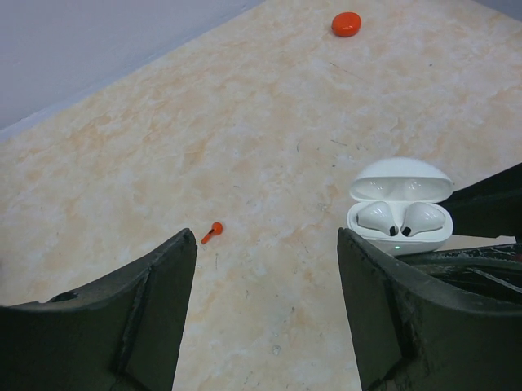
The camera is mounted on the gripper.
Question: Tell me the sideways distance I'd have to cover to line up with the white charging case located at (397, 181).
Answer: 6 centimetres right

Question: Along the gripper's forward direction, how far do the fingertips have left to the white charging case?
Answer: 2 centimetres

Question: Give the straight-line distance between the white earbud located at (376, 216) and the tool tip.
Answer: 5 centimetres

